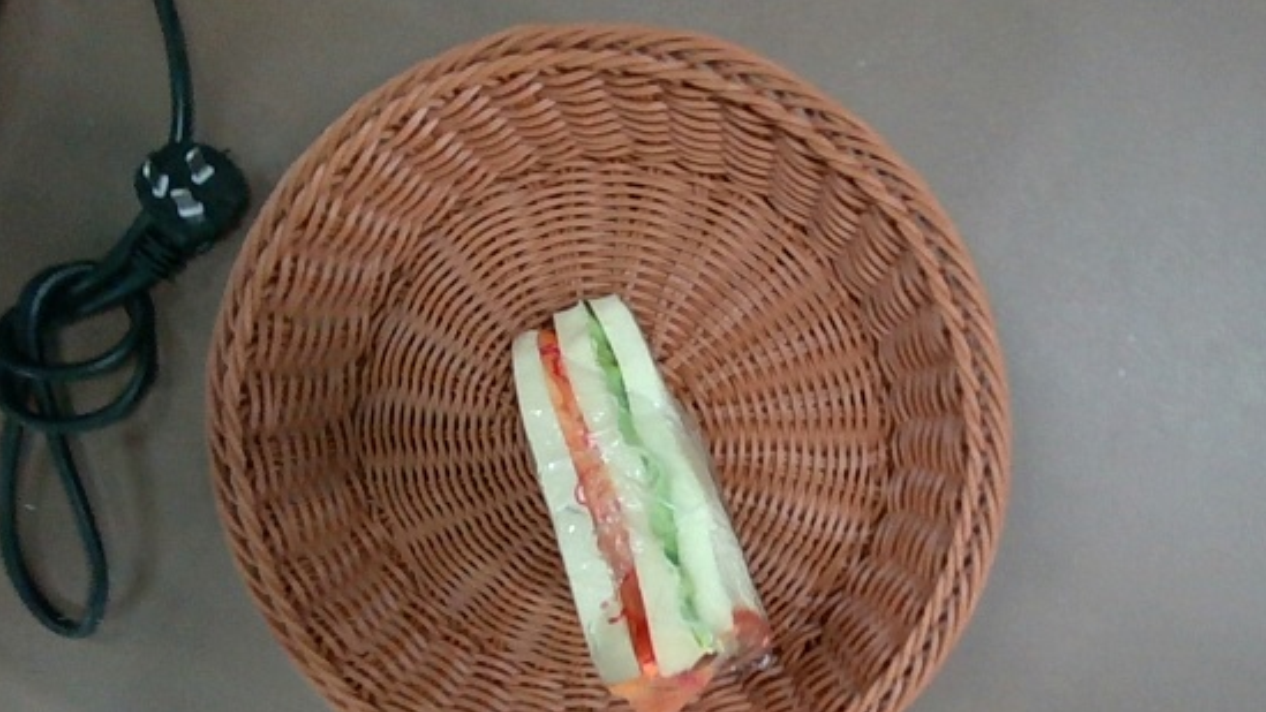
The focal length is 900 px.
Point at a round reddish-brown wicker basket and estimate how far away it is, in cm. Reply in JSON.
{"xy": [918, 277], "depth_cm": 30.3}
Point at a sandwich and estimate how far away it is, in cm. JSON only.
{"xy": [637, 521], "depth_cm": 27.6}
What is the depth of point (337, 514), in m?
0.363
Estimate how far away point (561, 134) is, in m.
0.329
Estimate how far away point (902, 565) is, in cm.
34.2
